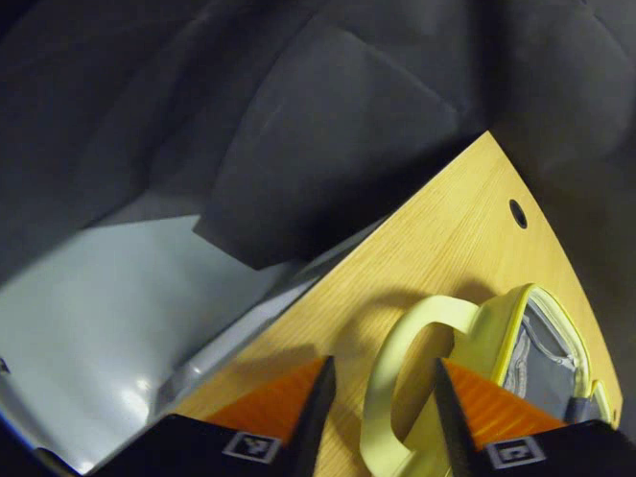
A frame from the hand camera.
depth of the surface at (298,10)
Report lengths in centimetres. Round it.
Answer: 44 centimetres
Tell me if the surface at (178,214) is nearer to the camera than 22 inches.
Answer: no
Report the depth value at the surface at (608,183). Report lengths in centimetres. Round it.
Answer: 38 centimetres
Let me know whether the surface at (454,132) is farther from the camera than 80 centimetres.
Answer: no
